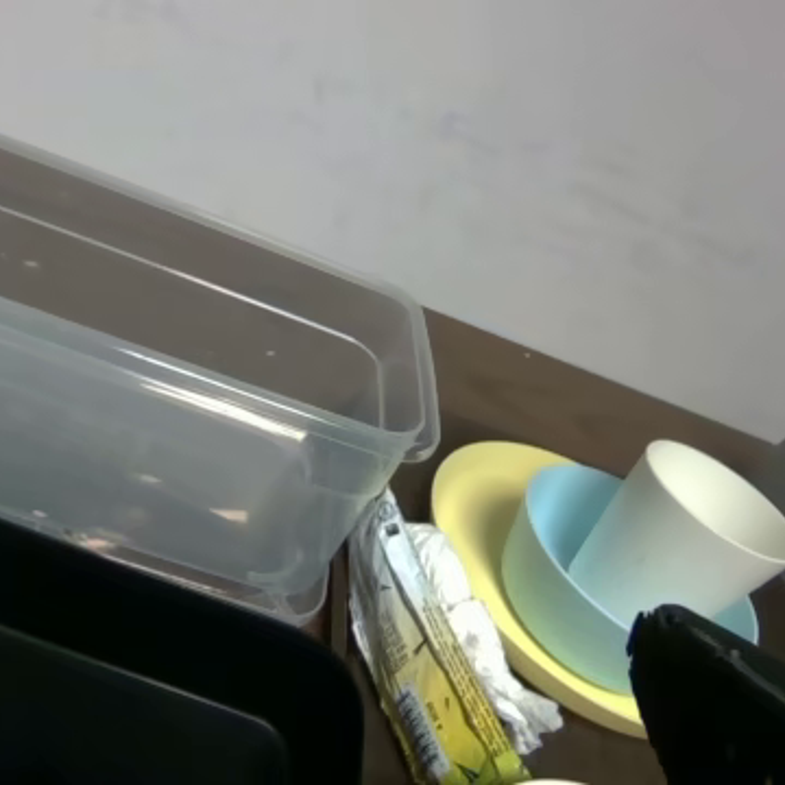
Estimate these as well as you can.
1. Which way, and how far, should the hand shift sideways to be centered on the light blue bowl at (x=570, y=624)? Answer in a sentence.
The side offset from the fingertips to the light blue bowl at (x=570, y=624) works out to 11.8 cm to the right.
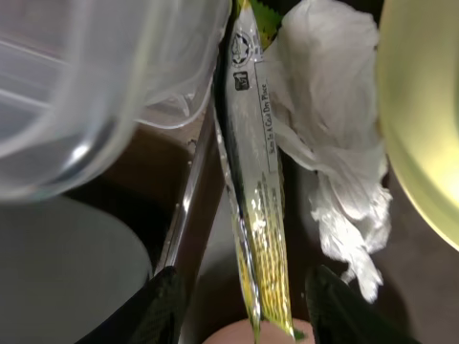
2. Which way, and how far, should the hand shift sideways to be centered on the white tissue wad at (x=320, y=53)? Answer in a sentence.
The side offset from the fingertips to the white tissue wad at (x=320, y=53) works out to 2.9 cm to the right.
